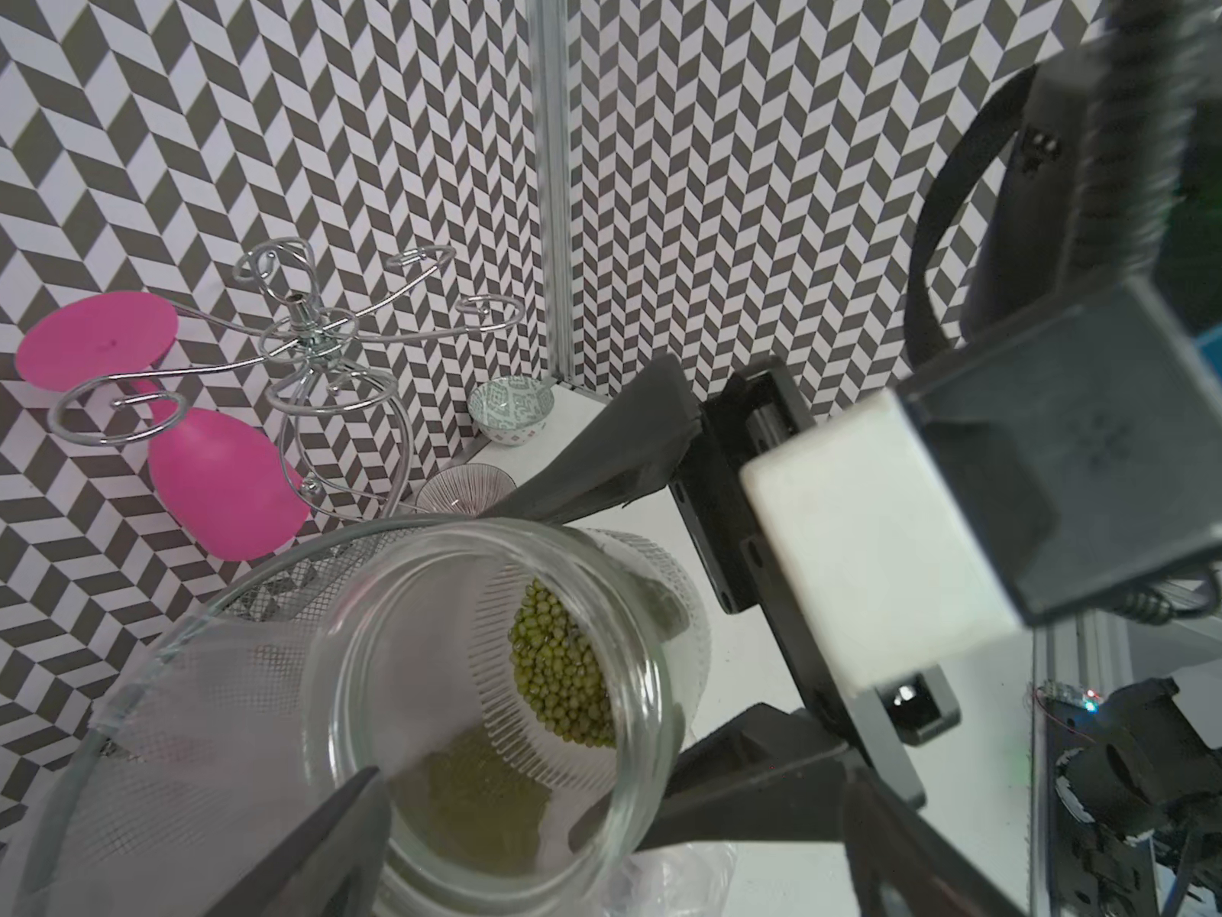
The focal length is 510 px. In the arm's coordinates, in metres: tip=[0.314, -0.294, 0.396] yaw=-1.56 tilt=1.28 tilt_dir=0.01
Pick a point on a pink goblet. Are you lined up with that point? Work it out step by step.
Pink goblet: pixel (211, 485)
Where the gripper would land if lowered vertically: (588, 841)
Error right in the image ≈ -0.249 m
Error up in the image ≈ 0.209 m
Image right, in the arm's axes = (cos(yaw), sin(yaw)) = (cos(-1.56), sin(-1.56)) = (0.011, -1.000)
Image up, in the arm's axes = (-sin(yaw), cos(yaw)) = (1.000, 0.011)
Move = error right × image right + error up × image up = -0.249 × (0.011, -1.000) + 0.209 × (1.000, 0.011) = (0.206, 0.251) m
Target = tip + move = (0.314, -0.294) + (0.206, 0.251) = (0.520, -0.043) m
Distance to move = √(0.206² + 0.251²) = 0.325 m
Lined up (within 0.02 m)? 0.325 ≥ 0.02, so no
